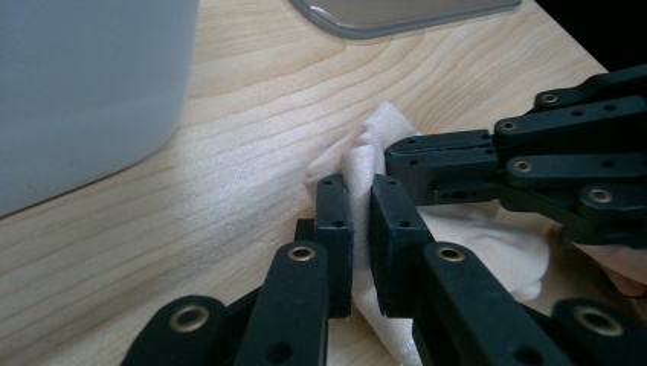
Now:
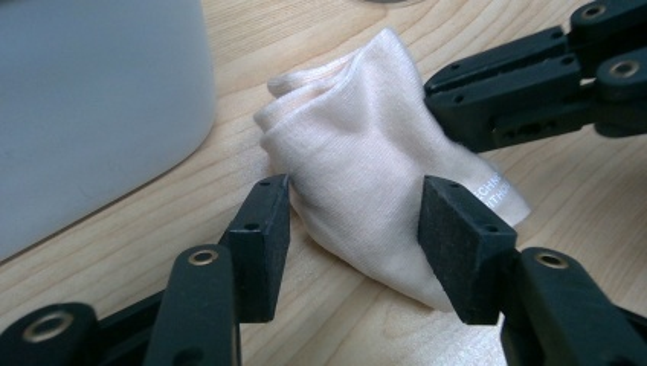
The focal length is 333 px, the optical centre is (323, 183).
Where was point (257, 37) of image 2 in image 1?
[223, 45]
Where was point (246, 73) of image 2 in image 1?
[210, 80]
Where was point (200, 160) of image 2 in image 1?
[158, 163]
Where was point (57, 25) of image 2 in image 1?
[76, 21]
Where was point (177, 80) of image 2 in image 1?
[163, 84]
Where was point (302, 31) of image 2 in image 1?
[268, 48]
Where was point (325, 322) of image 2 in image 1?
hidden
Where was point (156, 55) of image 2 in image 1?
[153, 60]
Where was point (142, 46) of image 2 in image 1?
[145, 50]
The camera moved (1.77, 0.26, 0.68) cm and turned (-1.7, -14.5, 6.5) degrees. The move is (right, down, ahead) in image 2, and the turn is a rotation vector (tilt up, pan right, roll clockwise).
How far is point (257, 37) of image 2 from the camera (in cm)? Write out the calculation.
Same point in image 1: (223, 45)
Lens distortion: small
With the camera's turn undone = (223, 45) rotated by (1.7, 14.5, -6.5) degrees = (295, 47)
Shift in x = 295 - 257 = 38 px
Pixels from centre = 295 - 323 = -28 px
Depth = (focal length * move right - pixels from centre * move ahead) / shift = (333 * 1.77 - (-28) * 0.68) / 38 = (589.41 - (-19.04)) / 38 = 608.45 / 38 = 16.0 cm
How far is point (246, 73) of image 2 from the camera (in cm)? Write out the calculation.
Same point in image 1: (210, 80)
Lens distortion: small
With the camera's turn undone = (210, 80) rotated by (1.7, 14.5, -6.5) degrees = (287, 83)
Shift in x = 287 - 246 = 41 px
Pixels from centre = 287 - 323 = -36 px
Depth = (focal length * move right - pixels from centre * move ahead) / shift = (333 * 1.77 - (-36) * 0.68) / 41 = (589.41 - (-24.48)) / 41 = 613.89 / 41 = 15.0 cm
